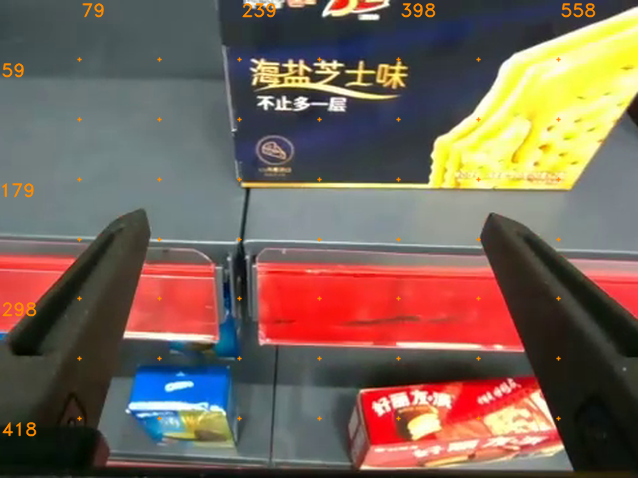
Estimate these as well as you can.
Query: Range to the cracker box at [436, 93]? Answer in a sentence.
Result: The image puts the cracker box at [436, 93] at a depth of 180 millimeters.
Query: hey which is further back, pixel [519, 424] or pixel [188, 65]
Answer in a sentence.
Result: Comparing how far pixel [519, 424] and pixel [188, 65] are from the camera, the farther is pixel [519, 424].
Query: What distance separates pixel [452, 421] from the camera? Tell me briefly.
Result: The image puts pixel [452, 421] at a depth of 450 millimeters.
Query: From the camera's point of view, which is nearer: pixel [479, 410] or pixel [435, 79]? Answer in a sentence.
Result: Checking pixel [479, 410] against pixel [435, 79], the one with less depth is pixel [435, 79].
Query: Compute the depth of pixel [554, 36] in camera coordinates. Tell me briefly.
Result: The distance from the camera to pixel [554, 36] is 164 millimeters.
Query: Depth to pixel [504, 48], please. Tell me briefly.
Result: The camera is separated from pixel [504, 48] by 167 millimeters.
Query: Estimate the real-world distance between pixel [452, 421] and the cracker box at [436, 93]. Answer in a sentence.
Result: The distance separating pixel [452, 421] and the cracker box at [436, 93] is roughly 375 millimeters.
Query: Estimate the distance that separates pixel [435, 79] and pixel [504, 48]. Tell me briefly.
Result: From pixel [435, 79] to pixel [504, 48] it is 26 millimeters.
